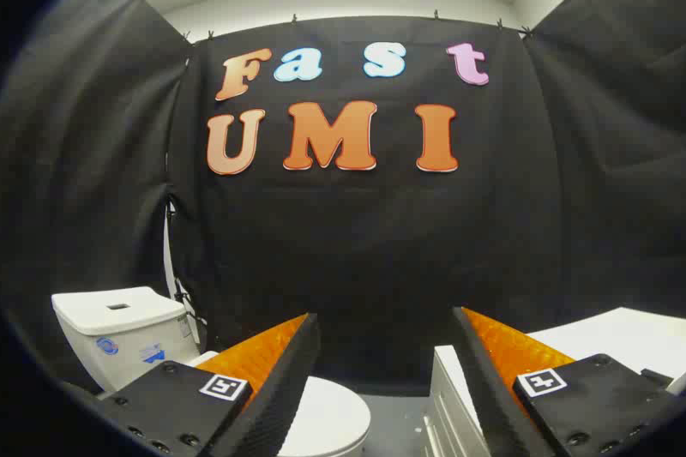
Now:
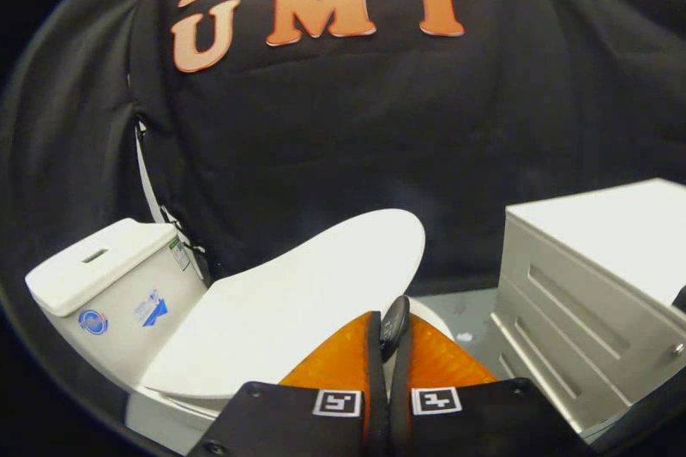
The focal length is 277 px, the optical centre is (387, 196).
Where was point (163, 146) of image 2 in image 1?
[187, 229]
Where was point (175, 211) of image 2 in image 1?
[187, 285]
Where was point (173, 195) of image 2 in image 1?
[189, 273]
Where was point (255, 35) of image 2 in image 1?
[274, 153]
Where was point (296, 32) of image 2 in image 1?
[308, 159]
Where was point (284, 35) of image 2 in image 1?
[298, 160]
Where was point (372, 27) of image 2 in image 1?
[373, 163]
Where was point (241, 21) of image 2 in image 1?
[264, 136]
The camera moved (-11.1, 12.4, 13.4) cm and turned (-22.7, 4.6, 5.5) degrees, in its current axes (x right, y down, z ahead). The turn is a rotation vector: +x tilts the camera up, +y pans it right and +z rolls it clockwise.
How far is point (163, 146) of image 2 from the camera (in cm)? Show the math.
Same point in image 1: (187, 229)
Lens distortion: too large to triangulate
Depth ≈ 94.9 cm
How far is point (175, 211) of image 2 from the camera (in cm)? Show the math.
Same point in image 1: (187, 285)
Lens distortion: too large to triangulate
Depth ≈ 103.8 cm
